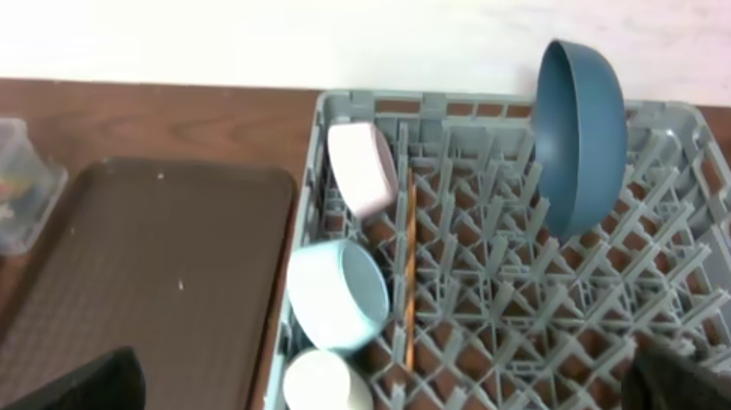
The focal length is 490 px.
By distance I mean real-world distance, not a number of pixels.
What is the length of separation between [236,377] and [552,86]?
472 millimetres

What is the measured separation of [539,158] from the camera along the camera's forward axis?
580mm

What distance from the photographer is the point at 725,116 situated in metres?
0.745

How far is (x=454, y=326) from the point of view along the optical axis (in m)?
0.538

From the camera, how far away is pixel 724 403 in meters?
0.066

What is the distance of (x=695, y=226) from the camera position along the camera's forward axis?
1.946 feet

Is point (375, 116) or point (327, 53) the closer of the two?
point (375, 116)

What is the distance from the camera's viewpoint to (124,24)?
71.4 cm

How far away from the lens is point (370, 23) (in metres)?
0.679

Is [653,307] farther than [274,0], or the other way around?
[274,0]

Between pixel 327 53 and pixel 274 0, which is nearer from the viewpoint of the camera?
pixel 274 0

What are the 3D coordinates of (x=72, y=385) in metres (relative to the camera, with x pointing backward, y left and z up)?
(-0.077, 0.046, -0.029)

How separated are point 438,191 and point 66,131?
56.1 cm

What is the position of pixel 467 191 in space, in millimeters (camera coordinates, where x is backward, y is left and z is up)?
(-644, -135, 18)

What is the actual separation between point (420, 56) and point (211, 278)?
426 mm

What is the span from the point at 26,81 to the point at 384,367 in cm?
74.7

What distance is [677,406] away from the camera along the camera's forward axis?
2.89 inches
